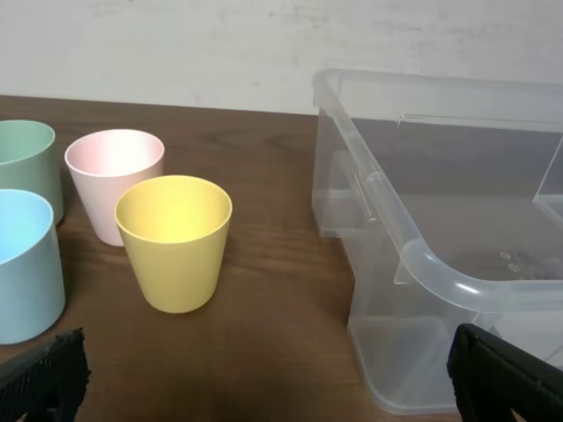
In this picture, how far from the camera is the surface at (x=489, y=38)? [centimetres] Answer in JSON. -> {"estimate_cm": 54.6}
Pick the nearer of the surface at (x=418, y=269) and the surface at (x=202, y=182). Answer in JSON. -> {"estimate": "surface at (x=418, y=269)"}
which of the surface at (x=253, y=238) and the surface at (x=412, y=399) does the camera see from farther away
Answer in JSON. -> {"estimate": "surface at (x=253, y=238)"}
